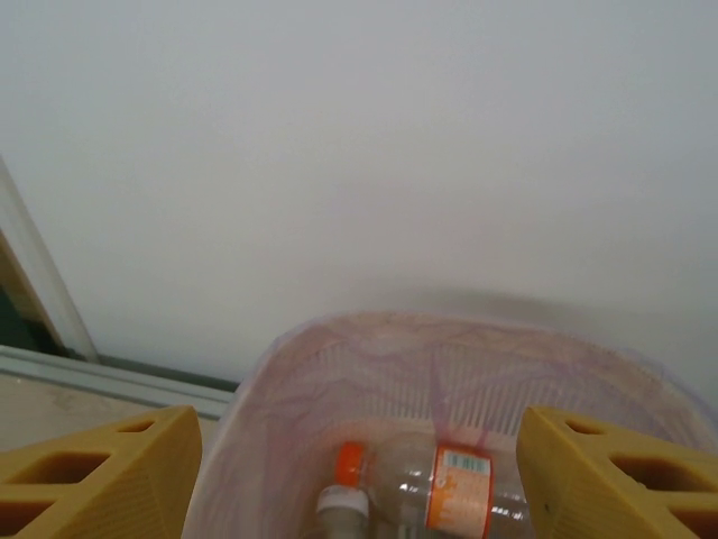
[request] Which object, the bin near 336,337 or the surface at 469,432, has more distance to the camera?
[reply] The surface at 469,432 is the farther one.
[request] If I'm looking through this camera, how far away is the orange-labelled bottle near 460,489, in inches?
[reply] Depth: 12.2 in.
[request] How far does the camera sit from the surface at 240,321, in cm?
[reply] The camera is 61.2 cm from the surface at 240,321.
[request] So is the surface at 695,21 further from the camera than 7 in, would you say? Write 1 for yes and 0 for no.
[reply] 1
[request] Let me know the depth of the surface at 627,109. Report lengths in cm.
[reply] 34.7 cm.
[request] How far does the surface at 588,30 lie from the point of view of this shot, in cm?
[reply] The surface at 588,30 sits about 32.4 cm away.
